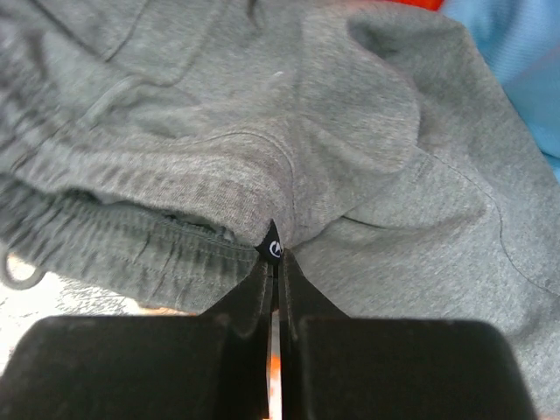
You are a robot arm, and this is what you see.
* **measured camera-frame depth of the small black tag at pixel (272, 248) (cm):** 13.3
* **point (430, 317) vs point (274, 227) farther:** point (430, 317)
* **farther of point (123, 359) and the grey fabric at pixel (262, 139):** grey fabric at pixel (262, 139)
